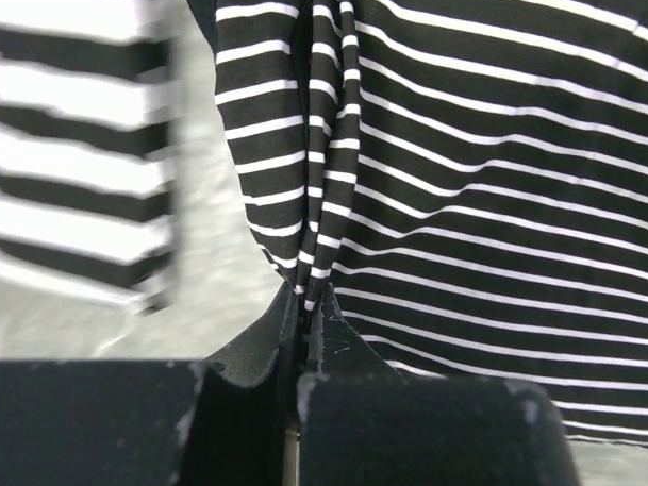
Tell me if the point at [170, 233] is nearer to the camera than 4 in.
nope
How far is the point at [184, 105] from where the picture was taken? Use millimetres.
219 mm
